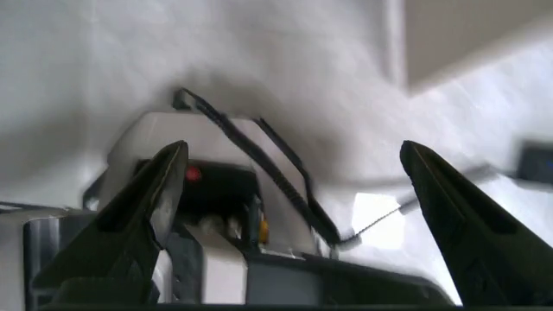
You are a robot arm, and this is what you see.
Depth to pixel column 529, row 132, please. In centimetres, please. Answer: About 64.7 centimetres
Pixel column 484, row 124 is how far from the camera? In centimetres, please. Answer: About 66.3 centimetres
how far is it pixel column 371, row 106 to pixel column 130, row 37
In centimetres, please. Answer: About 72.6 centimetres
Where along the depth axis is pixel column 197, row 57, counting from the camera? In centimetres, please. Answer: About 80.8 centimetres
